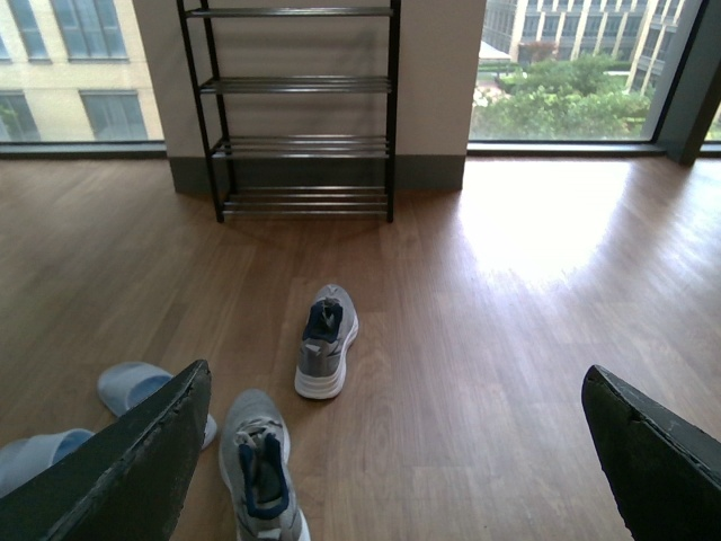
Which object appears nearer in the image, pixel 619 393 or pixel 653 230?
pixel 619 393

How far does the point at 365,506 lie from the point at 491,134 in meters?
1.498

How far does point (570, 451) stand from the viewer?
2.177 feet

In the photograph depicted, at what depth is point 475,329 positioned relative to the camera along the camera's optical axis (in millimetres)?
887

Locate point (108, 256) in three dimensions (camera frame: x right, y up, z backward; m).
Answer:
(-0.613, 0.047, -1.085)

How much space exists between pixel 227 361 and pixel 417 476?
38.7cm

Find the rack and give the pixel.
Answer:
(302,113)

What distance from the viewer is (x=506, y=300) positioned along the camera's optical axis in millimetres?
971

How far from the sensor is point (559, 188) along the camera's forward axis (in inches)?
59.29

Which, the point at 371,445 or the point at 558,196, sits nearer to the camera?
the point at 371,445

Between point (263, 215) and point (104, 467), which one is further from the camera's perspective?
point (263, 215)

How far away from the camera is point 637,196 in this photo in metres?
1.455

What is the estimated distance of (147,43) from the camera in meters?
1.156

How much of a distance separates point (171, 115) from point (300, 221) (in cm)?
47.5

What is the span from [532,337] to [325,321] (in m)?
0.420

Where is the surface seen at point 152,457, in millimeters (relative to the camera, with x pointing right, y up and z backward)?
(-35, -31, -75)

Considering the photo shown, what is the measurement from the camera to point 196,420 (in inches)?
3.58

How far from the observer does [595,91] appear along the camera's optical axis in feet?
5.336
